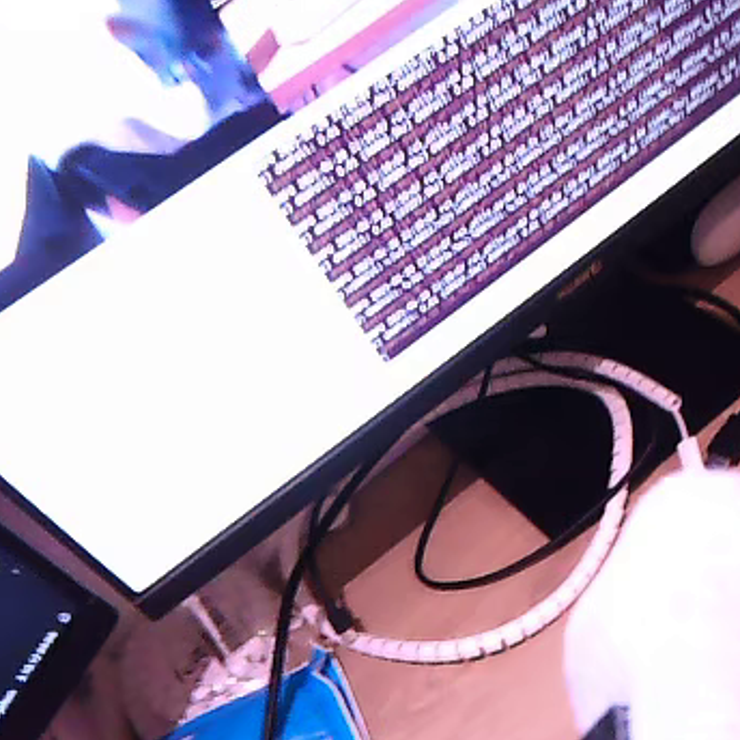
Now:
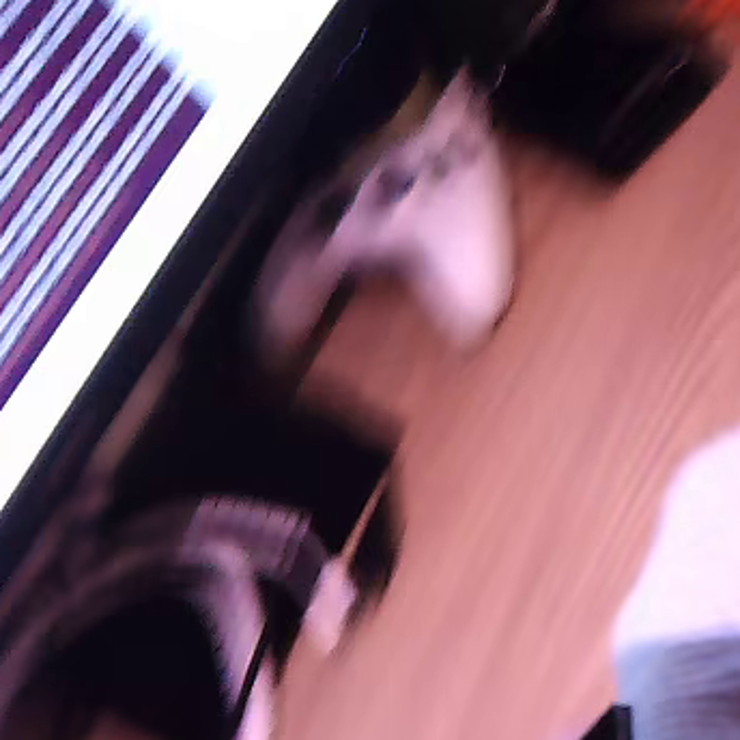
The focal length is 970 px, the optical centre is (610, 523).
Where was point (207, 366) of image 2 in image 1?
[631, 262]
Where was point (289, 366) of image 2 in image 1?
[698, 282]
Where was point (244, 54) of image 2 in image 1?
out of view
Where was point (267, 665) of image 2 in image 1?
[621, 491]
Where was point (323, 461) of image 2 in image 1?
[708, 363]
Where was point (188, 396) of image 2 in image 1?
[610, 279]
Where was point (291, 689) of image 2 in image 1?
[633, 514]
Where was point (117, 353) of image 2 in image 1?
[633, 227]
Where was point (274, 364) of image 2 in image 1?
[684, 279]
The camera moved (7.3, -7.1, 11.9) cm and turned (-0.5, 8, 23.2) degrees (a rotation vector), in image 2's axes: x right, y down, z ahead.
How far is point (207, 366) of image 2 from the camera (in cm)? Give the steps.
Match in image 1: (631, 262)
Lens distortion: small
Without the rotation = (631, 262) rotated by (0.5, -8, -23.2) degrees = (390, 290)
Disparity in x = 390 - 207 = 183 px
Pixels from centre = 390 - 610 = -220 px
Depth = (focal length * move right - pixels from centre * move ahead) / disparity = (970 * 7.3 - (-220) * 11.9) / 183 = (7081 - (-2618)) / 183 = 9699 / 183 = 53.0 cm
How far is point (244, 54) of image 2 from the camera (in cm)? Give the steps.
Match in image 1: out of view, so can't triangulate
Depth ~ 40.3 cm
